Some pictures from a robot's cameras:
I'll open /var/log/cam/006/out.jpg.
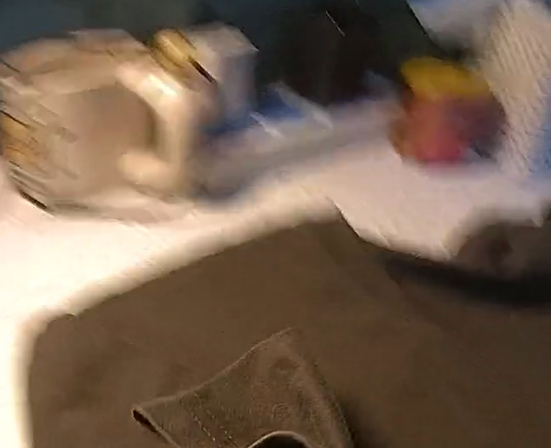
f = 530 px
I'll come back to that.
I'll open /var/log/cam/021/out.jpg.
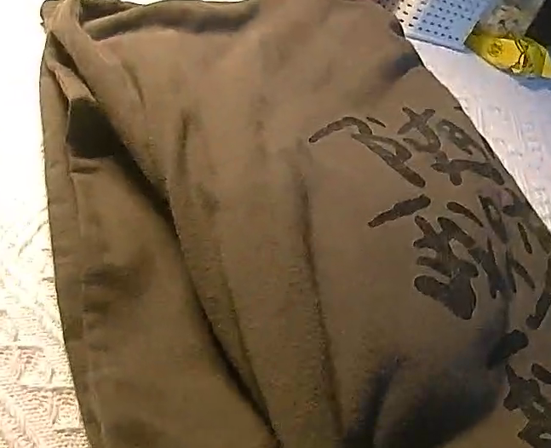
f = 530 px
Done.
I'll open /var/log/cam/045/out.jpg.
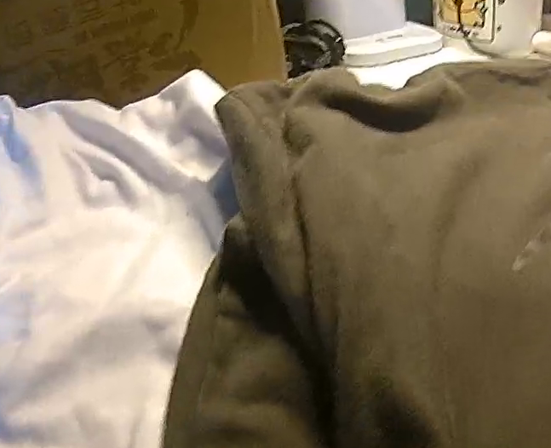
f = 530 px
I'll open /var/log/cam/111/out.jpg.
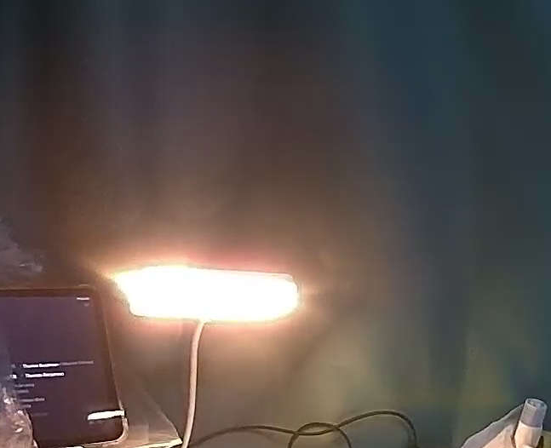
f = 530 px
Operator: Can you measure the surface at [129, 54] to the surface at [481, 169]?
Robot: 402mm
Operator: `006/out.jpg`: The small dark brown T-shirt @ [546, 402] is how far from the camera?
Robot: 181mm
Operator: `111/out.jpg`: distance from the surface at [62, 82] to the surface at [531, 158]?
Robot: 526mm
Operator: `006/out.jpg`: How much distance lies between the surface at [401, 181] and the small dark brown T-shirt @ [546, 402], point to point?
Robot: 174mm
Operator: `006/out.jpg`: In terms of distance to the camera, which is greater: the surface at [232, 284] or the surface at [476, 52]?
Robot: The surface at [476, 52]
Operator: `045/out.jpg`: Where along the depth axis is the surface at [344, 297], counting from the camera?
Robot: 135mm
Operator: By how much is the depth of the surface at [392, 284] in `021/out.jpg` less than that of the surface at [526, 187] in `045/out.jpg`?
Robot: 45mm
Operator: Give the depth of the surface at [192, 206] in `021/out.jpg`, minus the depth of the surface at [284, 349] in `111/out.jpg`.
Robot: -392mm
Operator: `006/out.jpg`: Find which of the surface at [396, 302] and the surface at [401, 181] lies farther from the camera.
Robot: The surface at [401, 181]
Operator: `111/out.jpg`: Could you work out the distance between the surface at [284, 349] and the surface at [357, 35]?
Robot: 352mm
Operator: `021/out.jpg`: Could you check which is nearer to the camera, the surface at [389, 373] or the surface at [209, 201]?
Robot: The surface at [389, 373]
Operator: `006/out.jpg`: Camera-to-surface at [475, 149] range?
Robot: 342mm
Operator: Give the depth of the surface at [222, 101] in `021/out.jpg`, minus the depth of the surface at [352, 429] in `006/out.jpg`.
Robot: 41mm
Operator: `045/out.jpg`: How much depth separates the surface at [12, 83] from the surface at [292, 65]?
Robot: 94mm
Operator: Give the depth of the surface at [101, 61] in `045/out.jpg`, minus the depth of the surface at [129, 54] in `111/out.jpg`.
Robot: -231mm
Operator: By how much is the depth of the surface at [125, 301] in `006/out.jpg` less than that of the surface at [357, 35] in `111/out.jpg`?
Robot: 316mm
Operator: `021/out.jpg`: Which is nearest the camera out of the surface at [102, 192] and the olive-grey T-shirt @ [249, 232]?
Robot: The olive-grey T-shirt @ [249, 232]
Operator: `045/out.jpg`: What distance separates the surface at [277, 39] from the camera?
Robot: 353mm
